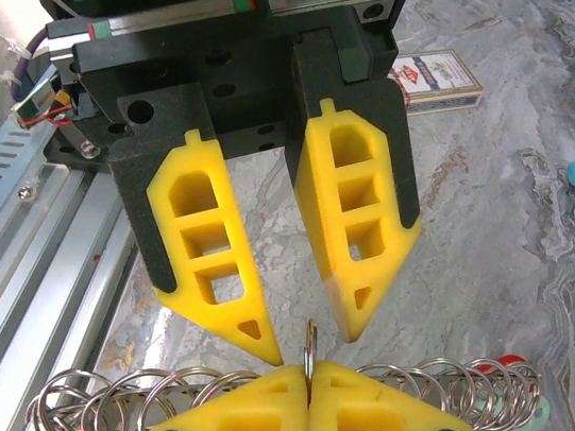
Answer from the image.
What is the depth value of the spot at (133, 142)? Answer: about 4 in
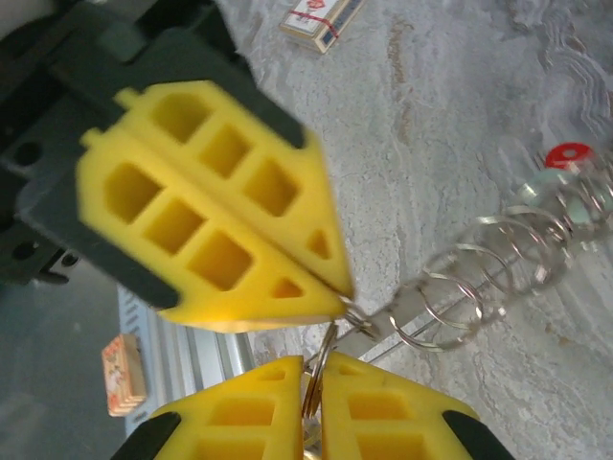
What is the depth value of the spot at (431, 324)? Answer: about 8 in
